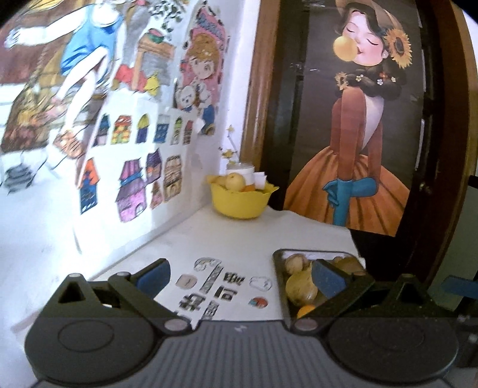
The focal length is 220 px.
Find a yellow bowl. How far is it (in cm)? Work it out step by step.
Location: (239, 205)
Endpoints: (212, 201), (268, 200)
Size in the image = √((268 − 212)² + (201 − 200)²) = 56 px
Real size ≈ 16.3 cm
Distance from the camera = focal length × real size ÷ size in the image = 220 × 16.3 ÷ 56 = 64.0 cm
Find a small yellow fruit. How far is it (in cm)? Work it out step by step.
Location: (234, 181)
Endpoints: (225, 181), (245, 182)
Size in the image = √((245 − 225)² + (182 − 181)²) = 20 px
Real size ≈ 5.3 cm
Distance from the camera = focal length × real size ÷ size in the image = 220 × 5.3 ÷ 20 = 58.3 cm
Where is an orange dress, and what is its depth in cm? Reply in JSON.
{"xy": [379, 213], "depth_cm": 88.9}
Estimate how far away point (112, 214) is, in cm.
33.0
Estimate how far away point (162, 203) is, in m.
0.47
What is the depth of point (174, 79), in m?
0.41
